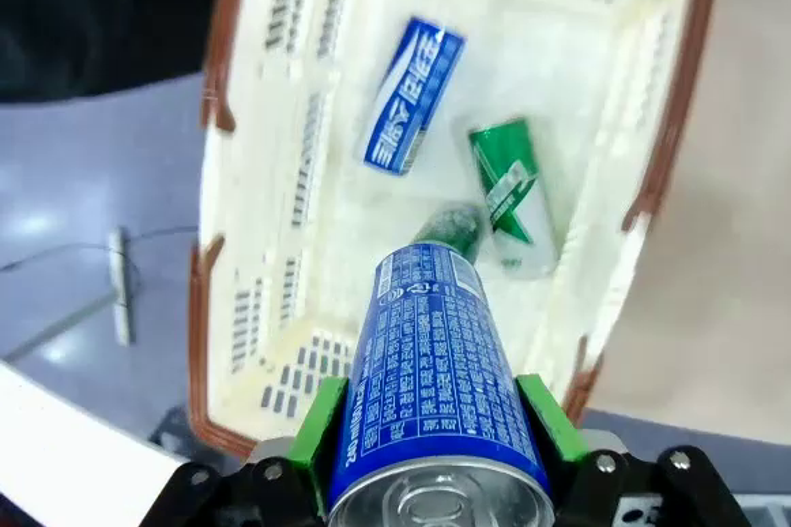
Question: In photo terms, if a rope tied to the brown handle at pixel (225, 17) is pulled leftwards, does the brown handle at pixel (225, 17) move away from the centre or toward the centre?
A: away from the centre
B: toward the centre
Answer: A

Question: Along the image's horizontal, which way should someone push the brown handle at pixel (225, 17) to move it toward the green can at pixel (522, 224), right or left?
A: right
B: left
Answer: A

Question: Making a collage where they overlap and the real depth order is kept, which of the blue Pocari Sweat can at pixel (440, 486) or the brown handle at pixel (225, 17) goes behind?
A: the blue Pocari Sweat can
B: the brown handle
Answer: B

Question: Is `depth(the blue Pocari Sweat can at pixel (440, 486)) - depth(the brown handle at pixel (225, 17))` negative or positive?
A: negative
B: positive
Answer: A

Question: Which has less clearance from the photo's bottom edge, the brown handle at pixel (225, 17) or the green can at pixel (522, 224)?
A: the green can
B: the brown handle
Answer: A

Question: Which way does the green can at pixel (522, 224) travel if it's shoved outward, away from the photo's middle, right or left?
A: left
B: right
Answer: B

